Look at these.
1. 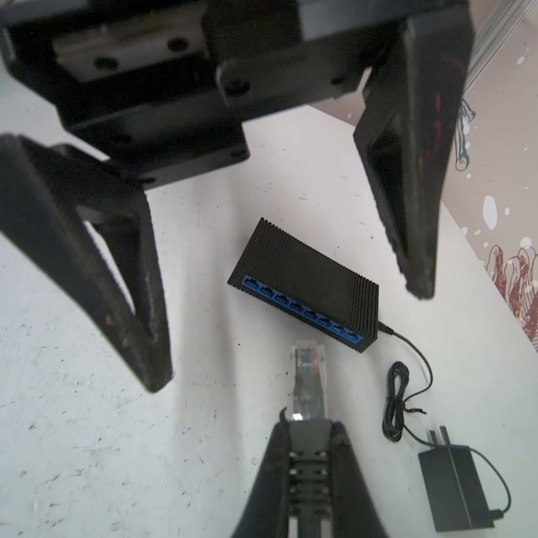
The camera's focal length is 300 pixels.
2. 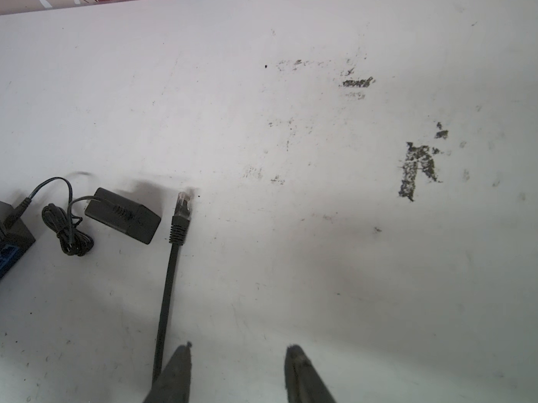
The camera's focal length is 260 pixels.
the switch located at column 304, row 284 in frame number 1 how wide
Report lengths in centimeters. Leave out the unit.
7
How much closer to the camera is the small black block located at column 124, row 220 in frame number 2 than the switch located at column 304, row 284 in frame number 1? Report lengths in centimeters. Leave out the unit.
7
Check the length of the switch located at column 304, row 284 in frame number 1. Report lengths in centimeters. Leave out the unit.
14
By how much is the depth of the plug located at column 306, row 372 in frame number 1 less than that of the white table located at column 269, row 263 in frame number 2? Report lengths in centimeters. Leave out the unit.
11
